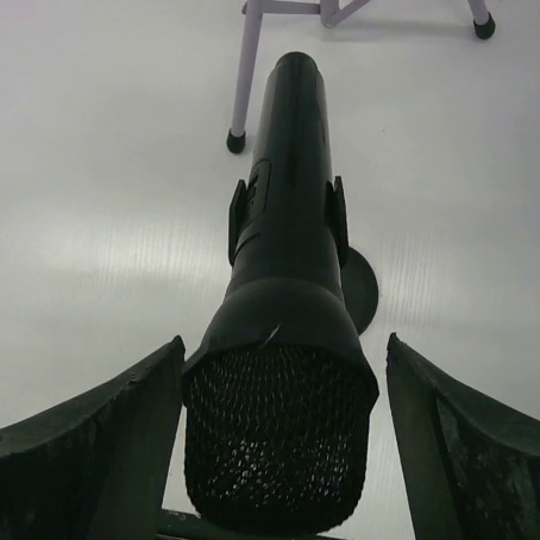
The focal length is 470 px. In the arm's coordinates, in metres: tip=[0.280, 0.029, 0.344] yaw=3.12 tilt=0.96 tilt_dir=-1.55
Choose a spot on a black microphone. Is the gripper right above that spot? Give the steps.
Black microphone: at (283, 357)
Where the gripper would land: (285, 349)
Offset right in the image ≈ 0.005 m
Offset up in the image ≈ 0.001 m
Image right, in the arm's axes = (cos(yaw), sin(yaw)) = (cos(3.12), sin(3.12)) = (-1.000, 0.022)
Image up, in the arm's axes = (-sin(yaw), cos(yaw)) = (-0.022, -1.000)
Move = offset right × image right + offset up × image up = 0.005 × (-1.000, 0.022) + 0.001 × (-0.022, -1.000) = (-0.005, -0.001) m
Goal = tip + move = (0.280, 0.029) + (-0.005, -0.001) = (0.275, 0.028) m
Length of the move = √((-0.005)² + (-0.001)²) = 0.005 m
Lined up (within 0.02 m)? 0.005 < 0.02, so yes
